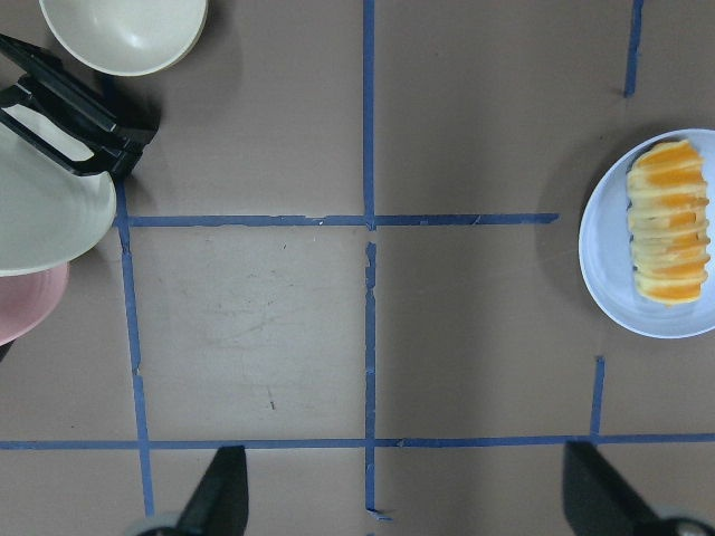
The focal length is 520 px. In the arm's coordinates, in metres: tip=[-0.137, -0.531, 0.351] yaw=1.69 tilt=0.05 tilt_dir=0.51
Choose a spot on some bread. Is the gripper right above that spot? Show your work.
Bread: pixel (670, 237)
Where the gripper would land: (368, 269)
Gap right in the picture: about 0.274 m
Gap up in the picture: about 0.031 m
Picture right, in the arm's axes = (cos(yaw), sin(yaw)) = (cos(1.69), sin(1.69)) = (-0.119, 0.993)
Picture up, in the arm's axes = (-sin(yaw), cos(yaw)) = (-0.993, -0.119)
Move = gap right * picture right + gap up * picture up = 0.274 * (-0.119, 0.993) + 0.031 * (-0.993, -0.119) = (-0.063, 0.268) m
Target = tip + move = (-0.137, -0.531) + (-0.063, 0.268) = (-0.200, -0.263) m
Distance to move = sqrt((-0.063)^2 + 0.268^2) = 0.275 m
Lined up (within 0.02 m)? 0.275 >= 0.02, so no
